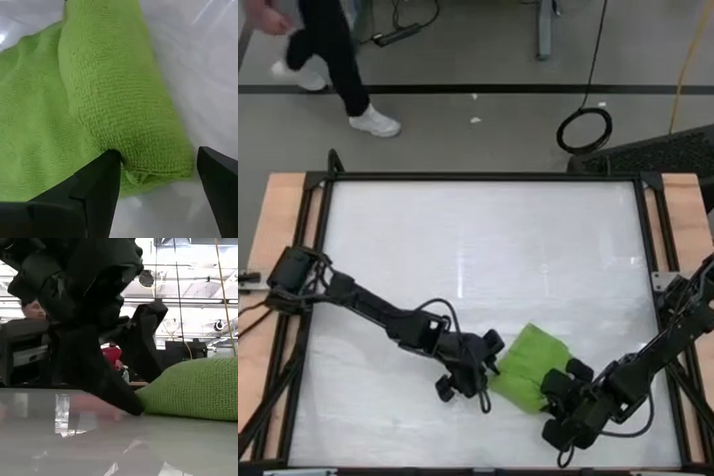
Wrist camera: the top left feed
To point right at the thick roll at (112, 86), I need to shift 1.0 inches left and 1.4 inches up.
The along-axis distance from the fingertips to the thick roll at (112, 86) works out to 0.5 inches.
